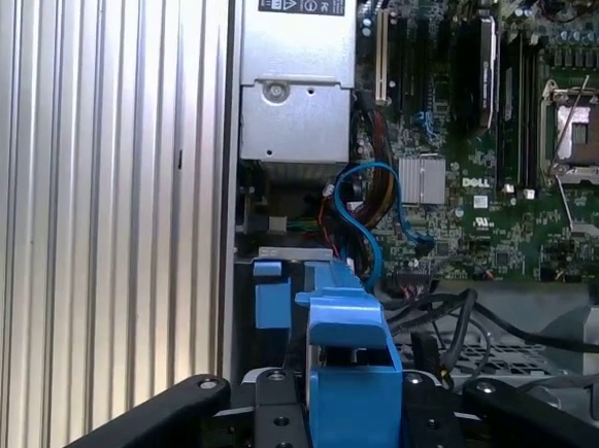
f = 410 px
- pixel (194,5) camera depth: 40.1 cm
- pixel (208,215) observed depth: 39.9 cm
- depth of pixel (366,366): 10.6 cm
- measured depth of pixel (454,131): 38.0 cm
- pixel (388,424) range from camera: 9.9 cm
- distance between pixel (419,153) and pixel (388,424): 31.5 cm
- sensor-to-pixel (277,10) distance: 23.5 cm
- depth at pixel (419,153): 37.9 cm
